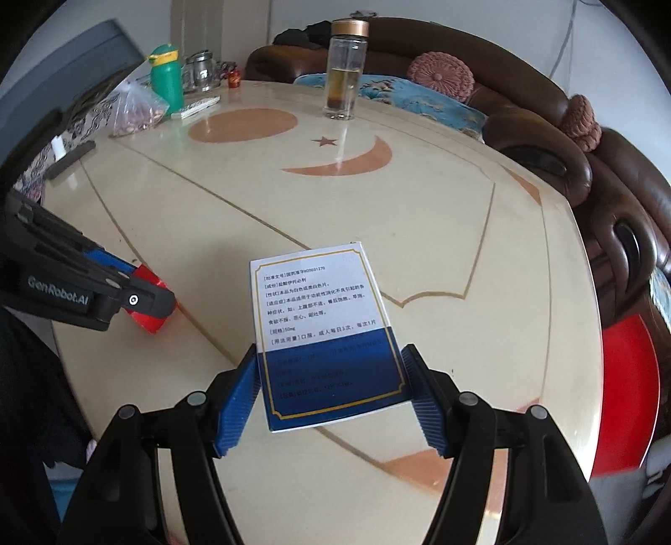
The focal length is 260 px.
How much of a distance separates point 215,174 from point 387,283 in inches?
9.06

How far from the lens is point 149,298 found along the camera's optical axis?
11.3 cm

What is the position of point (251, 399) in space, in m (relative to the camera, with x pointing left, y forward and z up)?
(0.033, 0.094, -0.047)

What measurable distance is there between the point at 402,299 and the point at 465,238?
0.12 meters

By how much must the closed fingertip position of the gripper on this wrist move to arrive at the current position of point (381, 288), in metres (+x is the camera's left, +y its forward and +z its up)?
(-0.034, 0.056, 0.032)

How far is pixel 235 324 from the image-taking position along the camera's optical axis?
15.6 cm

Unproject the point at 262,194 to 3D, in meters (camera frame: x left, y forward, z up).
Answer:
(0.069, 0.241, 0.089)

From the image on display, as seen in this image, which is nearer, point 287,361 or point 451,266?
point 287,361

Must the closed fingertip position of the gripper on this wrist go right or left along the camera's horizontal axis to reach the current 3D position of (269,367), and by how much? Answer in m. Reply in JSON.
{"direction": "left", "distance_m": 0.027}

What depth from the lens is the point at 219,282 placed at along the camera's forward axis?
0.571 feet

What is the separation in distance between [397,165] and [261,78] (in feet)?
4.73

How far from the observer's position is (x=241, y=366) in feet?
0.31

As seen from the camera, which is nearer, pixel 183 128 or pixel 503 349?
pixel 503 349

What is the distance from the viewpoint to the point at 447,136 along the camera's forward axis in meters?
0.45

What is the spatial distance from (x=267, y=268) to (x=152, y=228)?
0.17 metres

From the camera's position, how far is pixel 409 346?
4.16 inches

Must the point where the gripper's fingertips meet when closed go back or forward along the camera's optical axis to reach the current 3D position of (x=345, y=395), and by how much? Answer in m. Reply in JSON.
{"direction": "back", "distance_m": 0.034}

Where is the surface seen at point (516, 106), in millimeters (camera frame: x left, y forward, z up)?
(-1009, 877, 966)

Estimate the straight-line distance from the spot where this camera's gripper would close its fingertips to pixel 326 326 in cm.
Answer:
2.6

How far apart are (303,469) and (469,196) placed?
340mm

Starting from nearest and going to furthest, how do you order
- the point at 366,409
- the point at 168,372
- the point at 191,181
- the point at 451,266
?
the point at 366,409, the point at 168,372, the point at 451,266, the point at 191,181

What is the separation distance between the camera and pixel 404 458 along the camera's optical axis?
11.6cm

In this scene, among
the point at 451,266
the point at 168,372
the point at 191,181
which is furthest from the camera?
the point at 191,181

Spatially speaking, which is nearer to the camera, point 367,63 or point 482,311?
point 482,311

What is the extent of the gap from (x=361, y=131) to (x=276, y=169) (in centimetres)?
20.2

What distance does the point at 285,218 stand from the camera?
0.726ft

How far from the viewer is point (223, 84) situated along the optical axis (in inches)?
24.76
